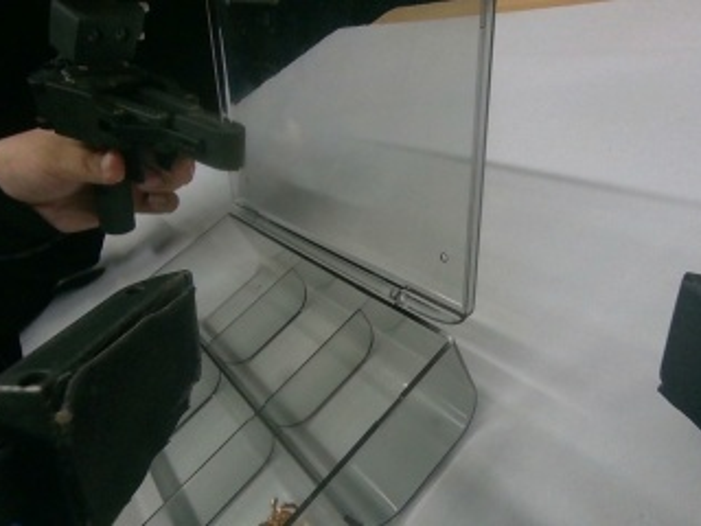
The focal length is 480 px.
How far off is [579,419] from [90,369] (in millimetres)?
152

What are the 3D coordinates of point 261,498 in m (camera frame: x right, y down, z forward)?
(-0.035, 0.093, 0.190)

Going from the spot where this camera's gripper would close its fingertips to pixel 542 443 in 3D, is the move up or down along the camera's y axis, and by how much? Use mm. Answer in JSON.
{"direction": "down", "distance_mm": 55}

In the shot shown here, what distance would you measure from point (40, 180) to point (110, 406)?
1.030 feet

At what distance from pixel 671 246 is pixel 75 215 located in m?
0.366

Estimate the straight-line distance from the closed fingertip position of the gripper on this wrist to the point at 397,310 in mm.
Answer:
56

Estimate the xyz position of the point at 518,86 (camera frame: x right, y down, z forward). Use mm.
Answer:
(120, -126, 333)

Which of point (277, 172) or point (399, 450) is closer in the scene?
point (399, 450)

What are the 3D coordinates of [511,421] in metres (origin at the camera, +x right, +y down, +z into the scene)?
(0.058, 0.057, 0.167)

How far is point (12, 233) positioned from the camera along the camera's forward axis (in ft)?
1.129

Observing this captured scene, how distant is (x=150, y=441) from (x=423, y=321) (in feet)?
0.337

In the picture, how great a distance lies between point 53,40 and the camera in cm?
28.3

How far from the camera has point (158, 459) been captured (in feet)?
0.754

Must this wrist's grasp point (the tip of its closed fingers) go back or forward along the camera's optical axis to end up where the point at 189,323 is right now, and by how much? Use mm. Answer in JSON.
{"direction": "back", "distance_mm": 32}

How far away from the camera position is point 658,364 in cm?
15.7

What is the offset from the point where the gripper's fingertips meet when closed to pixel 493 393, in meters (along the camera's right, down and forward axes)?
(0.039, 0.043, 0.066)

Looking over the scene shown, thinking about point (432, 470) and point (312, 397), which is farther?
point (312, 397)

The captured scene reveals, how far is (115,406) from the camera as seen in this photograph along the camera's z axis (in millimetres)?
63

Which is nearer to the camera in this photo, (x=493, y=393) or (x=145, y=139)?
(x=493, y=393)

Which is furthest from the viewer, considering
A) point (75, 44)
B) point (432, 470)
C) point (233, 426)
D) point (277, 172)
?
point (75, 44)

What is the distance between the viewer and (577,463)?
0.148 metres

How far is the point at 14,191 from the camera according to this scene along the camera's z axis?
1.072ft

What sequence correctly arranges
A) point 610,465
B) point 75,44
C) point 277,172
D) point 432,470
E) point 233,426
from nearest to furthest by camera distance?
point 610,465 → point 432,470 → point 233,426 → point 277,172 → point 75,44

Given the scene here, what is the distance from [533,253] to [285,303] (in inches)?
5.32

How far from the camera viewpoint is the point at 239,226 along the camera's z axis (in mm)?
283

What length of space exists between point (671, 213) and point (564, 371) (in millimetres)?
91

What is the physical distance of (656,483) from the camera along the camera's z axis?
13.4 centimetres
